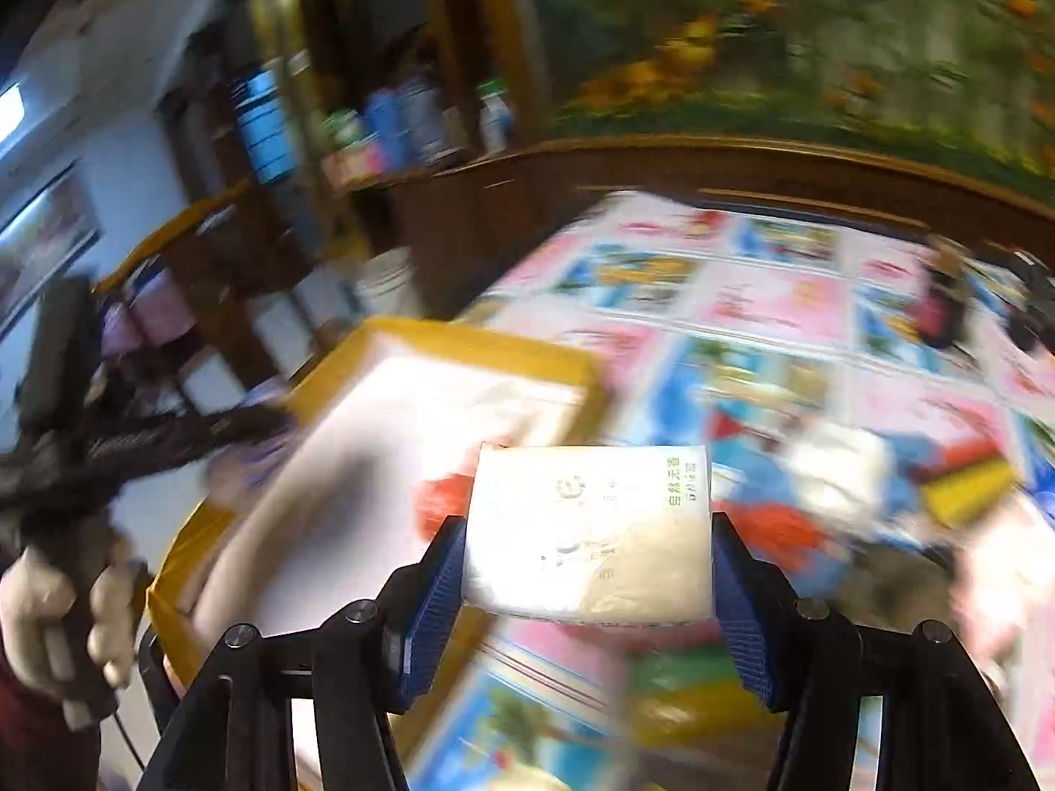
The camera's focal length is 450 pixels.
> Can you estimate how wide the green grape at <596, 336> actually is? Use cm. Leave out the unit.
Green grape not visible.
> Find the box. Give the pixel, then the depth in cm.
<463, 346>, 35.0 centimeters
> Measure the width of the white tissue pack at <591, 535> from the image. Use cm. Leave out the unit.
6.2
